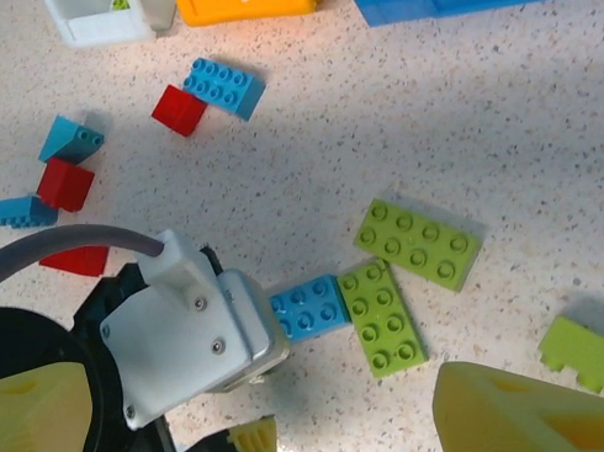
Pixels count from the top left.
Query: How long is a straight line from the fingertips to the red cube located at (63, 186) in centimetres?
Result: approximately 39.4 cm
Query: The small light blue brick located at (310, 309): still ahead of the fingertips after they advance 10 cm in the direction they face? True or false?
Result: true
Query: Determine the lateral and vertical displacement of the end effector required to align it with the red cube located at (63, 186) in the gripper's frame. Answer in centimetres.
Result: left 17.7 cm; down 10.6 cm
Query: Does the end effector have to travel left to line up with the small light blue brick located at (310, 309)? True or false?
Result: false
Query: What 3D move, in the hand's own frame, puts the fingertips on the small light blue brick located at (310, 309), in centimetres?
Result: right 3.3 cm; down 11.6 cm; forward 17.0 cm
